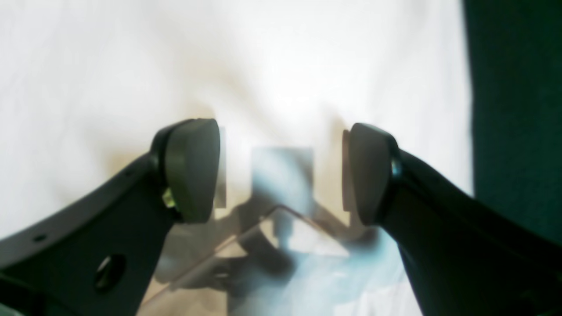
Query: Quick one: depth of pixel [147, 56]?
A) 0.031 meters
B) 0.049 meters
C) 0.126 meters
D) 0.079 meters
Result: C
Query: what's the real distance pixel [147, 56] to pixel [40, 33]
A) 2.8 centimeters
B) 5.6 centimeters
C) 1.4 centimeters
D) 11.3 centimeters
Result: B
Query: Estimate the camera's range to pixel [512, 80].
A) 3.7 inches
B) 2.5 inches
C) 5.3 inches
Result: C
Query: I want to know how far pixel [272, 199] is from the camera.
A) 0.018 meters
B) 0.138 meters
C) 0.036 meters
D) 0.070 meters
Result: B
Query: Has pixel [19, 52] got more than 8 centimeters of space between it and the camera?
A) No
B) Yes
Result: B
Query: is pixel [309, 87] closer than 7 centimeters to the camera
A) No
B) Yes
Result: A
